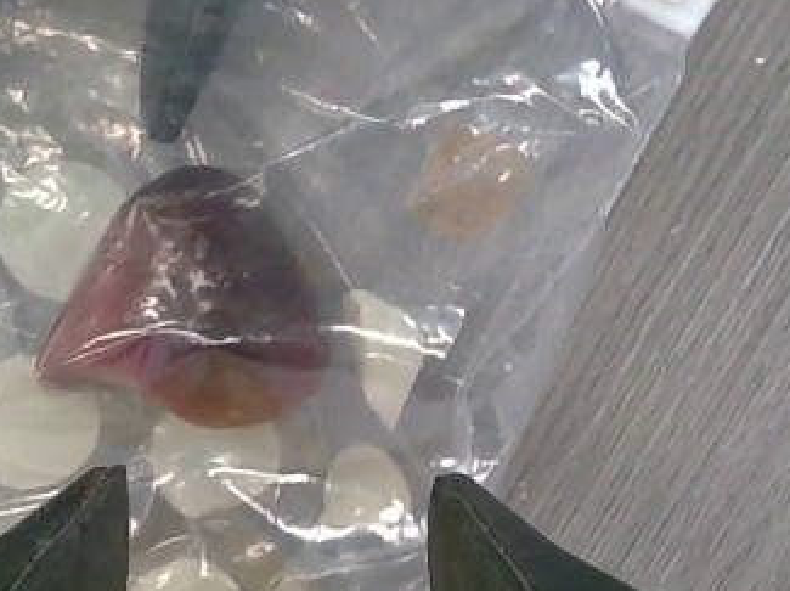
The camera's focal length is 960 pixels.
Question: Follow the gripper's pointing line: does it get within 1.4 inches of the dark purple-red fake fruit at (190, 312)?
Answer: Yes.

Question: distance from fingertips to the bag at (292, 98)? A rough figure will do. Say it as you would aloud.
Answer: Four inches.

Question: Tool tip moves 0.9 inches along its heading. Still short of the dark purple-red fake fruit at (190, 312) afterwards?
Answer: Yes.

